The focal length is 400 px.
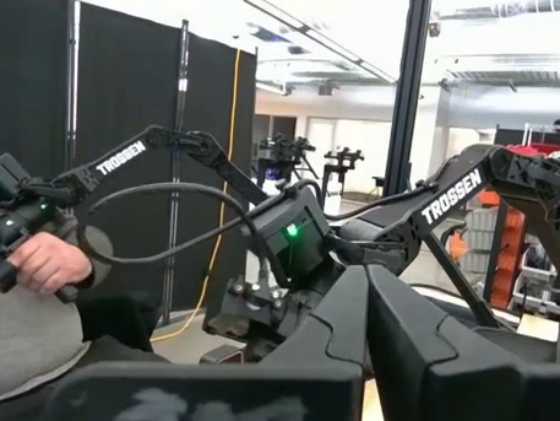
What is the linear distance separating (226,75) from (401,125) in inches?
68.56

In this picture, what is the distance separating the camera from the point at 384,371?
82 mm

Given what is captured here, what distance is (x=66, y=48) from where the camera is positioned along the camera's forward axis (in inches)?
70.88

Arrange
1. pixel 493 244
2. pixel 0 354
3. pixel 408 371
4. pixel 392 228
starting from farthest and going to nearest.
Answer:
pixel 493 244, pixel 0 354, pixel 392 228, pixel 408 371

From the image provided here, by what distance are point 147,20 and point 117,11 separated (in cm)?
13.7

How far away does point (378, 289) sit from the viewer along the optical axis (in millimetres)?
84

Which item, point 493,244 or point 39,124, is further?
point 493,244

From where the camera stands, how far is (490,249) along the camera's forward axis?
222.7 centimetres

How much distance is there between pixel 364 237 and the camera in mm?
386

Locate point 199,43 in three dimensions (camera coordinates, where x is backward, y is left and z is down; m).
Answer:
(-2.136, 0.416, -0.876)

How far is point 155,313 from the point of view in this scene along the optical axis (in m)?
1.058

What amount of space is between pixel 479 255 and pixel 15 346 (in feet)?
7.721

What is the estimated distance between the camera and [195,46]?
6.982ft

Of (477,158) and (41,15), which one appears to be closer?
(477,158)

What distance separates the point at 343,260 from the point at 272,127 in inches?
173.30

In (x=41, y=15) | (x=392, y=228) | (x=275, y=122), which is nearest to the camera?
(x=392, y=228)

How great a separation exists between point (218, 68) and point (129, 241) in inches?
40.83

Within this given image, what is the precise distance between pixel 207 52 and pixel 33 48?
0.781 m

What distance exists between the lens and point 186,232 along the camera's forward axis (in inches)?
89.55

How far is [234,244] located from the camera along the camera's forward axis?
2476mm

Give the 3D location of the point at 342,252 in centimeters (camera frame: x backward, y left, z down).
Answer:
(-37.4, -6.1, 4.0)

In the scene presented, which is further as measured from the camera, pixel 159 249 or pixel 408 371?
pixel 159 249

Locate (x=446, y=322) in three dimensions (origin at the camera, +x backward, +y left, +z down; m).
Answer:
(-0.067, -0.030, 0.020)
